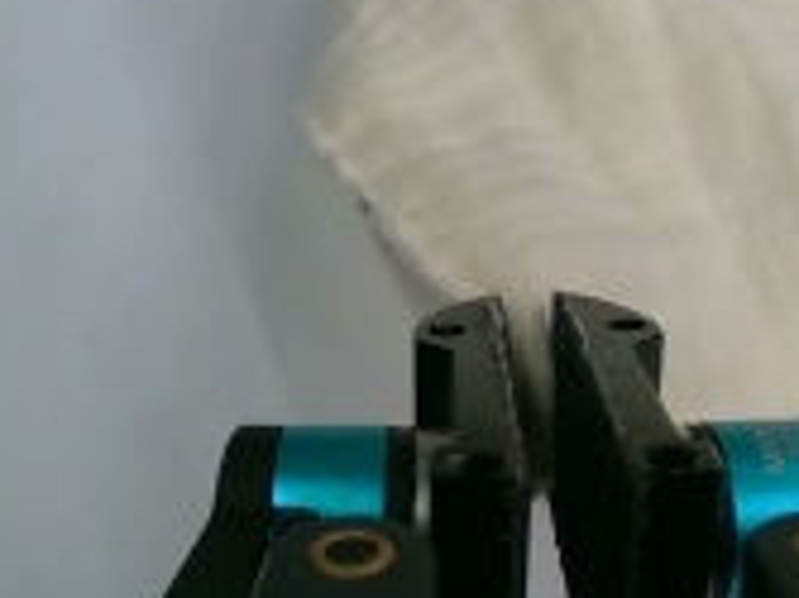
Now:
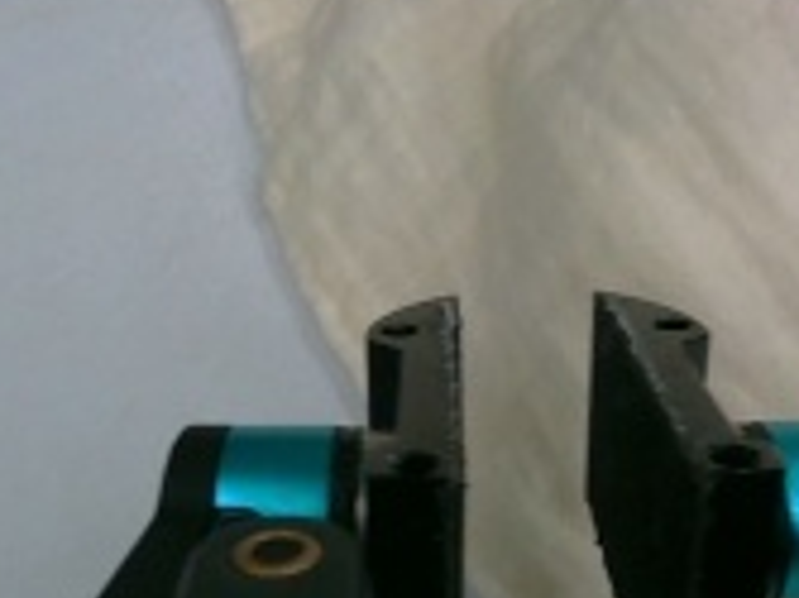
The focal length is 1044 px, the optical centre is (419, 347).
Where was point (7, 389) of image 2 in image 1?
[217, 181]
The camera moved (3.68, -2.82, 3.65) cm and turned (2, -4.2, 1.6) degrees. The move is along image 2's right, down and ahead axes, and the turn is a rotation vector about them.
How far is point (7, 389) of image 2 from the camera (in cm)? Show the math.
Match in image 1: (217, 181)
Lens distortion: small
Without the rotation = (217, 181) rotated by (-2, 4.2, -1.6) degrees = (292, 224)
Shift in x = 292 - 7 = 285 px
Pixels from centre = 292 - 419 = -127 px
Depth = (focal length * move right - pixels from centre * move ahead) / shift = (1044 * 3.68 - (-127) * 3.65) / 285 = (3841.92 - (-463.55)) / 285 = 4305.47 / 285 = 15.1 cm
